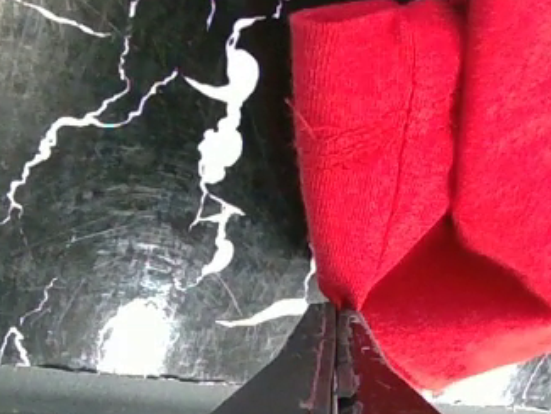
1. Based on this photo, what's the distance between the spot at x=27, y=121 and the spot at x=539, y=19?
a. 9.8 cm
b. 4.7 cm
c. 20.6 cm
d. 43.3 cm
a
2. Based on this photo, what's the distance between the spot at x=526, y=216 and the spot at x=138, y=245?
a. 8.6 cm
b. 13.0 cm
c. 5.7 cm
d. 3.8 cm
a
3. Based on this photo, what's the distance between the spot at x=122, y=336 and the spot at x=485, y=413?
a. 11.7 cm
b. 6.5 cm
a
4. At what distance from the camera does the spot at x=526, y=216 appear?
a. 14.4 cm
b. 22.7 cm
a
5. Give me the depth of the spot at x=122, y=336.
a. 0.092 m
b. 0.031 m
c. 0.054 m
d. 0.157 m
d
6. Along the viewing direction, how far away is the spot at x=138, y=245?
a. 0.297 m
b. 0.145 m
b
